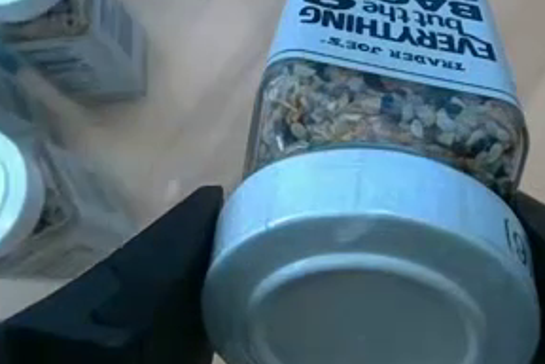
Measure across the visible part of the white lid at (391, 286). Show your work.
Real size ≈ 4.1 cm
Edges: (205, 286), (532, 286)
Apparent size = 532 - 205 = 327 px
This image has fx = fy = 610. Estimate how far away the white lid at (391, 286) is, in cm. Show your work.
Depth = focal length × real size / apparent size = 610 × 4.1 / 327 = 7.6 cm
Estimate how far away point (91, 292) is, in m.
0.07
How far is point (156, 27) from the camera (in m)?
0.34
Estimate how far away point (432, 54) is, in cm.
9.8
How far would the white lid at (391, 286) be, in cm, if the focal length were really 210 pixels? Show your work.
Depth = focal length × real size / apparent size = 210 × 4.1 / 327 = 2.6 cm
